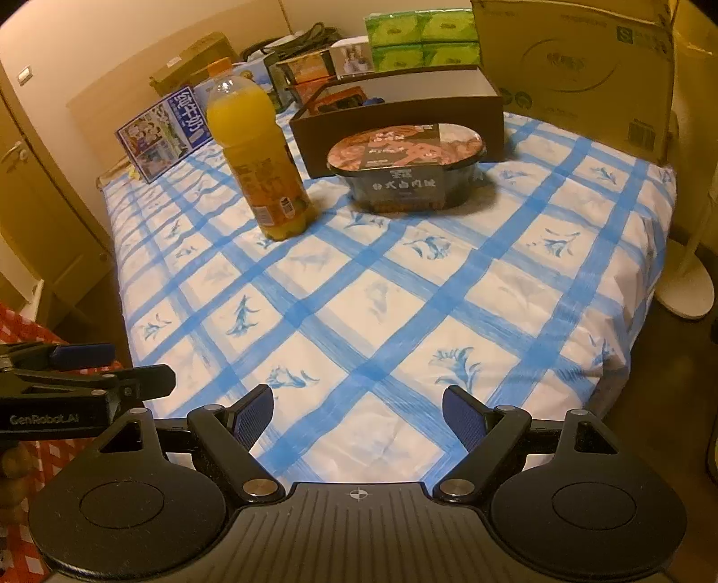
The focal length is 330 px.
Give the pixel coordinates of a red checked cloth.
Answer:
(16, 336)

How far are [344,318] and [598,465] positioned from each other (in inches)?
12.32

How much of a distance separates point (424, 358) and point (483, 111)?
0.375 meters

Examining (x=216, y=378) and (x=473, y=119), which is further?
(x=473, y=119)

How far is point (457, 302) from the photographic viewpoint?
0.334 metres

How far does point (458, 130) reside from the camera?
40.1 centimetres

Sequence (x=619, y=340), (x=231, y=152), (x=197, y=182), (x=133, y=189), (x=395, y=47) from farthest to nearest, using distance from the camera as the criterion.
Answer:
(x=133, y=189) > (x=197, y=182) > (x=395, y=47) > (x=231, y=152) > (x=619, y=340)

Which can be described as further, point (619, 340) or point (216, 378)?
point (216, 378)

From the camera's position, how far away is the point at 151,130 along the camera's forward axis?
785 mm

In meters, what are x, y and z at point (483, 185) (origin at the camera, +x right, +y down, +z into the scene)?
(0.182, -0.182, 0.444)

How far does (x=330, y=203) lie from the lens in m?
0.499

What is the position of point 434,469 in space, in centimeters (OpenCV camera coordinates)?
(6.0, 12.6, 24.0)

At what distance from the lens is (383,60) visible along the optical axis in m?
0.637

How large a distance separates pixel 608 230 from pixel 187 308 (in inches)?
22.84

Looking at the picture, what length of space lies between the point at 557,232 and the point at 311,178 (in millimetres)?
416

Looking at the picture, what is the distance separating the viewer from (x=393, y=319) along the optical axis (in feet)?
1.123

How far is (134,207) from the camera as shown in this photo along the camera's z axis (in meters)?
0.772

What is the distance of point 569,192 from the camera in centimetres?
39.3
